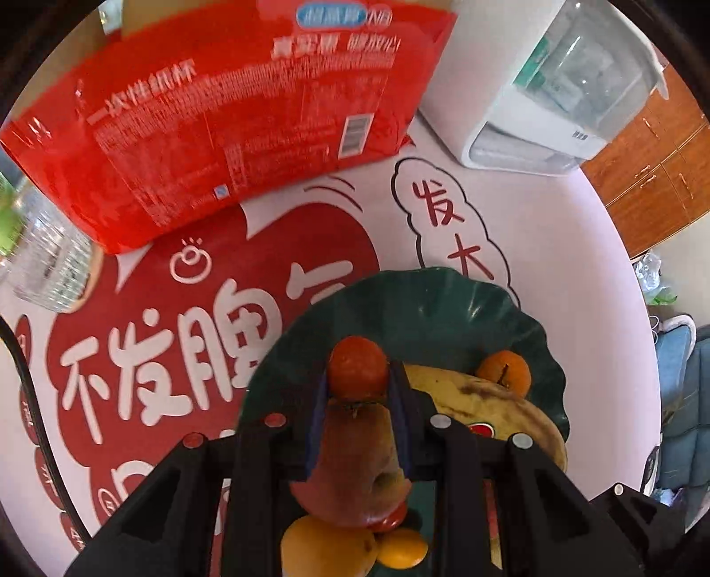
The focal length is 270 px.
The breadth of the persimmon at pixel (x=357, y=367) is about 2.5 cm.
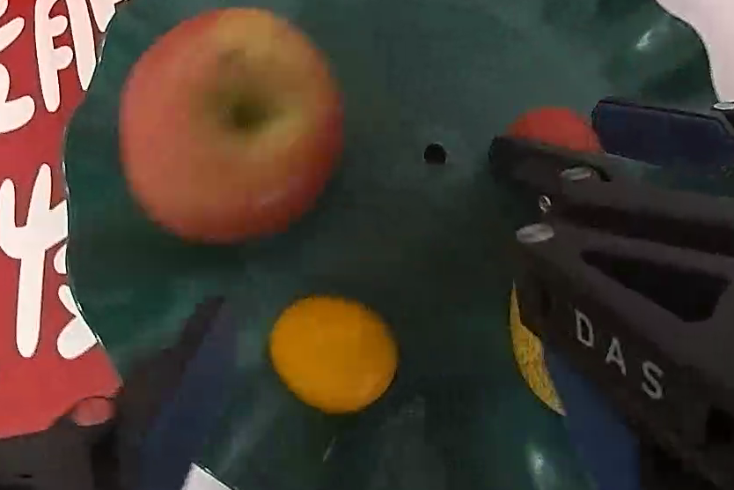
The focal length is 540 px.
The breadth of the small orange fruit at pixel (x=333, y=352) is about 3.7 cm.
